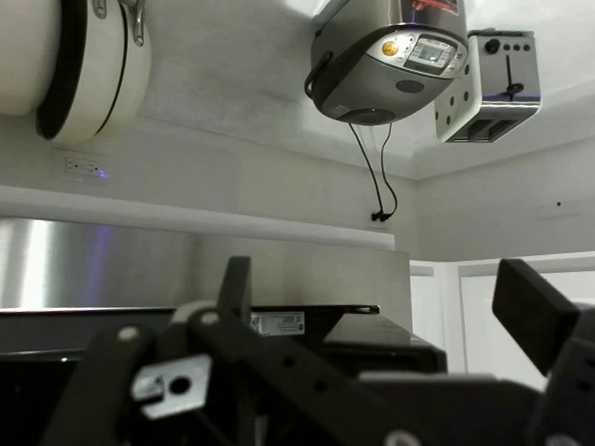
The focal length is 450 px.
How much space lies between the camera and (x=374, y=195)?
1.56m

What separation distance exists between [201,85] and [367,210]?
2.223 ft

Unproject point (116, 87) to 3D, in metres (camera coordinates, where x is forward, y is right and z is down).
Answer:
(0.776, -0.311, -0.233)

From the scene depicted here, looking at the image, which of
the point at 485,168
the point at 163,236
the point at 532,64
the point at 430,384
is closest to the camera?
the point at 430,384

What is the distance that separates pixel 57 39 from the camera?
725 millimetres

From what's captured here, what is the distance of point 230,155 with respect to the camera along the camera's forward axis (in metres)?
1.21

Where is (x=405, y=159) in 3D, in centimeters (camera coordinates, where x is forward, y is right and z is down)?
(170.6, 40.2, -23.7)

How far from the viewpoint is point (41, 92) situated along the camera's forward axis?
752 millimetres

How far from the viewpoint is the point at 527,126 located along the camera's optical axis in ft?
4.63

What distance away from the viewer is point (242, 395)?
0.09m

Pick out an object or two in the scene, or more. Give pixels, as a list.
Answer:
- door (375, 331)

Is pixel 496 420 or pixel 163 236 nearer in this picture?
pixel 496 420

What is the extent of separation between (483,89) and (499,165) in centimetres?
57.0

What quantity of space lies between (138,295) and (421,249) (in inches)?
55.41

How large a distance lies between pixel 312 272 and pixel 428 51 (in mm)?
474

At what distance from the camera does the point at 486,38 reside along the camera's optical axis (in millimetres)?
1001

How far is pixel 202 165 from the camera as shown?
1152mm

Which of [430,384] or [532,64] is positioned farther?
[532,64]
